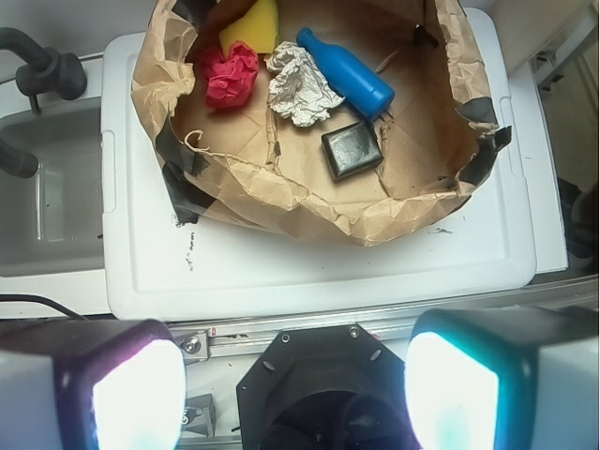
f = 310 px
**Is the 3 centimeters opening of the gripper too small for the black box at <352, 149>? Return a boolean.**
True

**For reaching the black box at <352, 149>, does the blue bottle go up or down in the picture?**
Down

